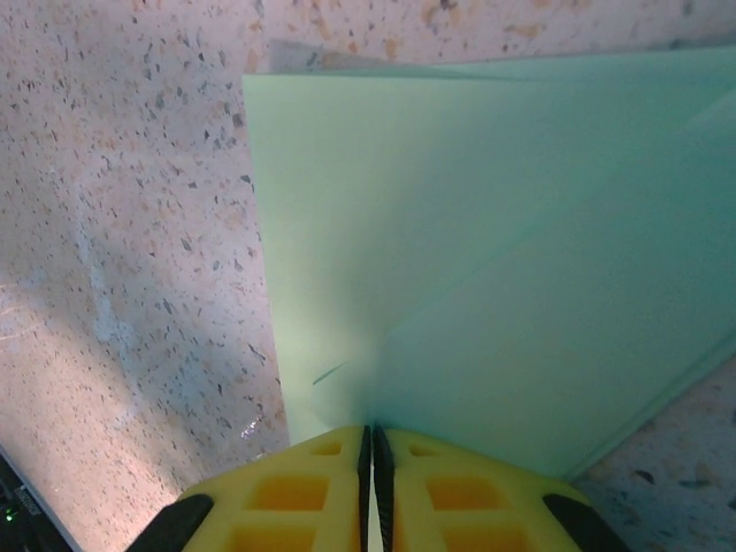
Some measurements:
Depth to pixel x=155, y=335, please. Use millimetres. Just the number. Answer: 145
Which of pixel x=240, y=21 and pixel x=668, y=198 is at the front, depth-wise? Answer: pixel x=668, y=198
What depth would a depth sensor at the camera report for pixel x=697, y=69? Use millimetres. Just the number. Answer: 46
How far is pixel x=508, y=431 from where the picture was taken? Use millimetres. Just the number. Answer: 74
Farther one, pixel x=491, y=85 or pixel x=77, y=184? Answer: pixel x=77, y=184
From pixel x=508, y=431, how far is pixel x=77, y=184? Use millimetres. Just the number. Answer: 153
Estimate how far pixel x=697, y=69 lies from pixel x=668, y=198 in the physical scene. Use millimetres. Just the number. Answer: 13
